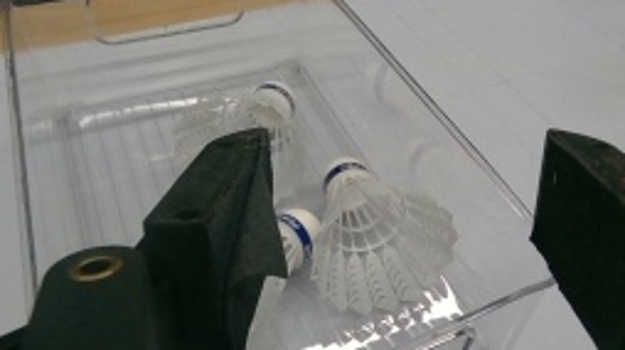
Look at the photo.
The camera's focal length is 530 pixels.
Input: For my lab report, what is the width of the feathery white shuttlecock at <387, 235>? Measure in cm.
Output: ~6.2 centimetres
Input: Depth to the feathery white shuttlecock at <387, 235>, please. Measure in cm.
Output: ~26.4 centimetres
